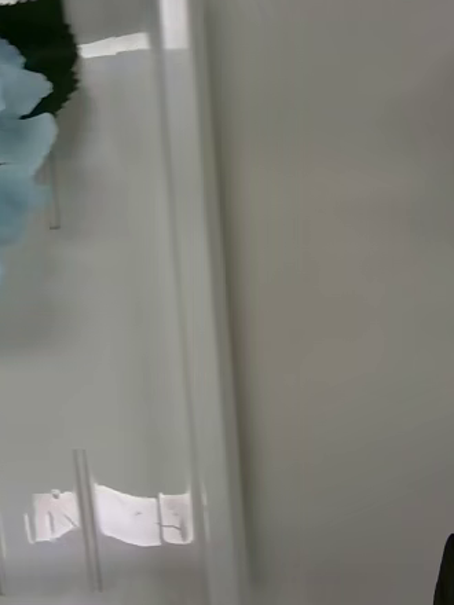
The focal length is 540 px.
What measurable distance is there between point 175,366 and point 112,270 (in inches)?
2.09

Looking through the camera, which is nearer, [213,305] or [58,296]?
[213,305]

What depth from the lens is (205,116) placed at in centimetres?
24.0

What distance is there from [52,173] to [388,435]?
0.199 meters

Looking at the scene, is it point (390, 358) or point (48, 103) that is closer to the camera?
point (48, 103)

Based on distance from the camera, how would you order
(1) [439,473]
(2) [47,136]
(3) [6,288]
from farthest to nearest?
(1) [439,473]
(3) [6,288]
(2) [47,136]

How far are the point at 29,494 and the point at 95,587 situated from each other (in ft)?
0.186

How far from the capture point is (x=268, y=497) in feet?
0.885

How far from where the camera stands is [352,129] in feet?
0.802

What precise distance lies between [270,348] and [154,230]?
0.256 feet

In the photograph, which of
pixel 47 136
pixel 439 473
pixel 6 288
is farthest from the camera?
pixel 439 473

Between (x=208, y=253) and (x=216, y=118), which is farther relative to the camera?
(x=216, y=118)

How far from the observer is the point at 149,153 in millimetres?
237

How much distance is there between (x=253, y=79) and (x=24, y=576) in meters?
0.262

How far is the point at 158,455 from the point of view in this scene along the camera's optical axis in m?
0.256

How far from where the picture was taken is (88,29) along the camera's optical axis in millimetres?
227

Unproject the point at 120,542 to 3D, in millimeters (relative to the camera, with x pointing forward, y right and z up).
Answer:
(261, -52, -116)

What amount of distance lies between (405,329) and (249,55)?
0.145 metres

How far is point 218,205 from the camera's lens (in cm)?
24.7

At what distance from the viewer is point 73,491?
0.257 meters

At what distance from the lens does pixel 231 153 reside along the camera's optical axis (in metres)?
0.246

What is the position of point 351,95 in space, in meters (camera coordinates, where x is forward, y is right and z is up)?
(0.242, 0.056, 0.094)

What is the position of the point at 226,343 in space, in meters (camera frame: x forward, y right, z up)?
(0.256, -0.001, -0.019)
